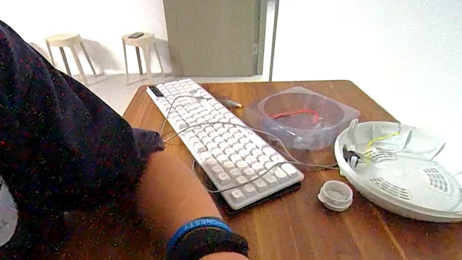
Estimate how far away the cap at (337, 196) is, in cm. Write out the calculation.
Endpoints: (317, 195), (353, 195)
True size ≈ 5.0 cm
Size in the image = 353 − 317 = 36 px
Focal length ≈ 260 px
Depth = focal length × true size / size in the image = 260 × 5.0 / 36 = 36.1 cm
